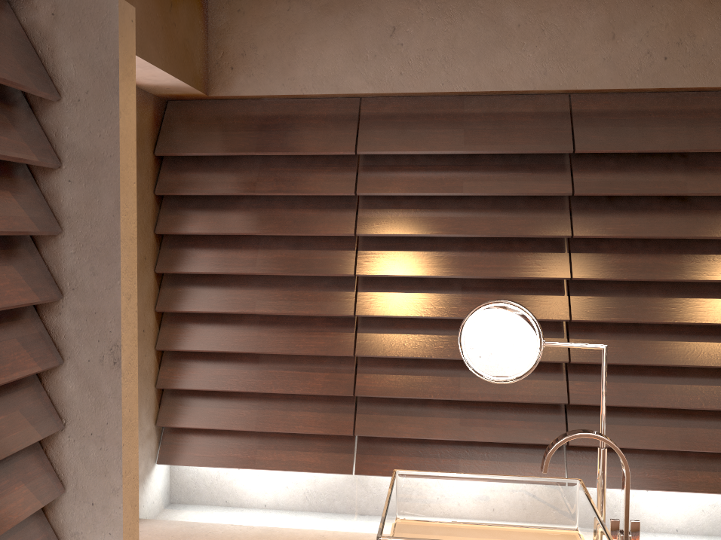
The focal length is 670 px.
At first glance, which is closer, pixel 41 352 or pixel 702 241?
pixel 41 352

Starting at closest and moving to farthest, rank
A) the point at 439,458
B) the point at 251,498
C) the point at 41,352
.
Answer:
1. the point at 41,352
2. the point at 439,458
3. the point at 251,498

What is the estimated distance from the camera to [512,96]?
123 inches

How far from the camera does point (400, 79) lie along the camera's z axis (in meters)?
3.12

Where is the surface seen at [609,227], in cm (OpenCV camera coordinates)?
(111, -19, 297)

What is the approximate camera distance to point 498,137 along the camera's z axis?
303 centimetres

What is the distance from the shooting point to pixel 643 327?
3037mm

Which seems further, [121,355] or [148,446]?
[148,446]

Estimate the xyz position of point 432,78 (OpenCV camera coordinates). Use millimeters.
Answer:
(336, -892, 3101)

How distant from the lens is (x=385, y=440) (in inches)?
127

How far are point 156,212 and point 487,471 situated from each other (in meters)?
2.01

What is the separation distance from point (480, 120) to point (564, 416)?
143 cm

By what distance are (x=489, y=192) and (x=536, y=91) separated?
53 cm

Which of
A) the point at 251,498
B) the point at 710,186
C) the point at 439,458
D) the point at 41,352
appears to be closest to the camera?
the point at 41,352

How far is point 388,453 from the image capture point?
320cm

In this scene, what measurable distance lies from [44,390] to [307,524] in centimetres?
169

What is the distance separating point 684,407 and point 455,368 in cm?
102

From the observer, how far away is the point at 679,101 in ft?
9.87

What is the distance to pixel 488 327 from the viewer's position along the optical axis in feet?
4.82

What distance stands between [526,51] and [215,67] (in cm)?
147

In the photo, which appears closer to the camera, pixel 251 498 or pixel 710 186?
pixel 710 186

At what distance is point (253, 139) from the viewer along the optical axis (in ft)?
10.5

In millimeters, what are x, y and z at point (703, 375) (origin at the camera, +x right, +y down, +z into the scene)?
(1547, 476, 3002)
